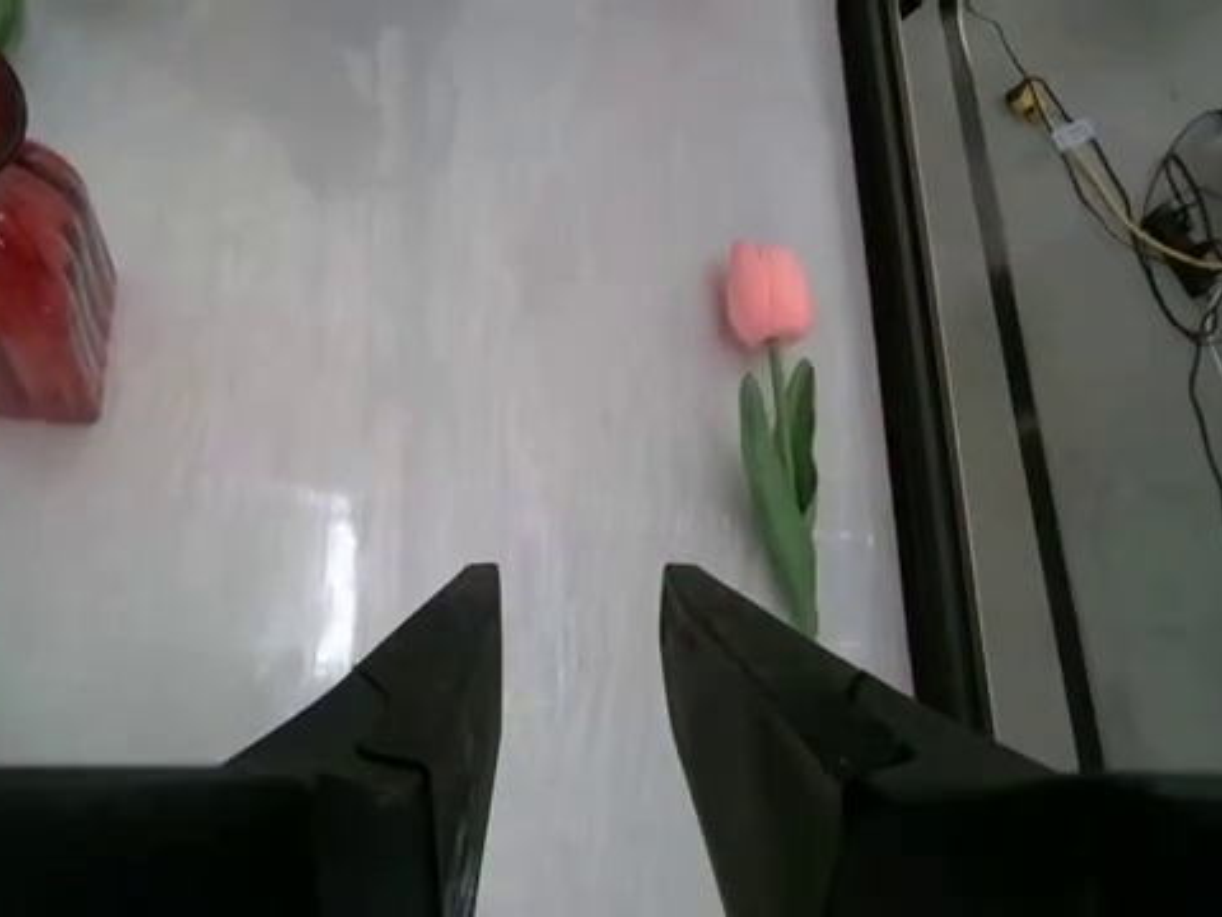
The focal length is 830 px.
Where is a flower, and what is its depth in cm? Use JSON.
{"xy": [767, 284], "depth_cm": 32.9}
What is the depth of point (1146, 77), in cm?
237.3
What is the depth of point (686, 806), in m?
0.288
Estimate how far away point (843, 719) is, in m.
0.065
